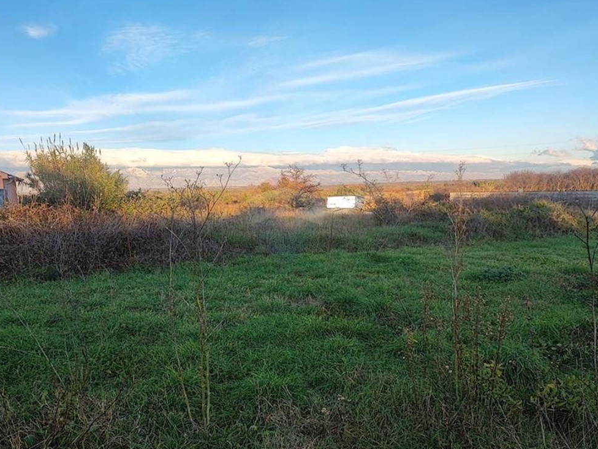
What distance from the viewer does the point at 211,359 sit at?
3.21 m

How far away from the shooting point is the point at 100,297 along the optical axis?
5011mm

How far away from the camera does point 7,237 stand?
21.9 ft

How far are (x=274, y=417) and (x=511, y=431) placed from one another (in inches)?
52.7

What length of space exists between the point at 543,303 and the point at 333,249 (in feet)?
16.1

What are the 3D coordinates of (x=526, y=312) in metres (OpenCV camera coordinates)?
(2.45, 0.95, 4.48)

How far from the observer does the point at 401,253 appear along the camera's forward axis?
8.62 m

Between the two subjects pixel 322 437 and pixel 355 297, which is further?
pixel 355 297

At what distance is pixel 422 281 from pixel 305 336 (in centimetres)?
277

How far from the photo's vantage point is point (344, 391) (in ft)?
9.15

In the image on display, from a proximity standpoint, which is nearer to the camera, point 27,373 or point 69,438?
point 69,438

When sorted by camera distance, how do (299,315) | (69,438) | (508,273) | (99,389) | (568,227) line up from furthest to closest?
1. (568,227)
2. (508,273)
3. (299,315)
4. (99,389)
5. (69,438)

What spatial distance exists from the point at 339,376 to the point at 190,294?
8.89ft

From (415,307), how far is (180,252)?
4.85 m

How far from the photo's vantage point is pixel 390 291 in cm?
530

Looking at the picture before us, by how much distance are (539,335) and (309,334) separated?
2.09 m

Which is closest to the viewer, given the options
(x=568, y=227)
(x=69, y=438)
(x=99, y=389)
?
(x=69, y=438)

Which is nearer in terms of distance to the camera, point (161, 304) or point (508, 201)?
point (161, 304)

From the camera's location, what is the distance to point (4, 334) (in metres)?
3.56

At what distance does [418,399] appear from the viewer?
2.50 metres

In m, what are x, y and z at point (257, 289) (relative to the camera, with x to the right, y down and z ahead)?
(-0.57, 0.88, 5.54)

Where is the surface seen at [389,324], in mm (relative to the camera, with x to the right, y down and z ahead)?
(914, 1012, 4174)

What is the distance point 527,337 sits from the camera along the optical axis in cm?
373
